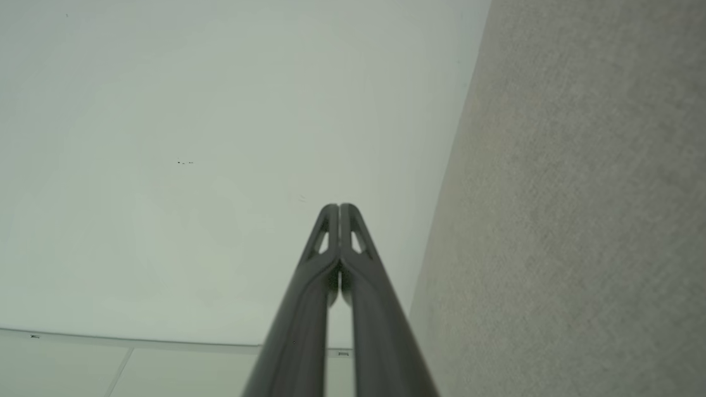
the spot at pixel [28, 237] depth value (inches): 28.0
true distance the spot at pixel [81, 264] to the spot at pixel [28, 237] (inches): 5.4
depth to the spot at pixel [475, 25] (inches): 19.4
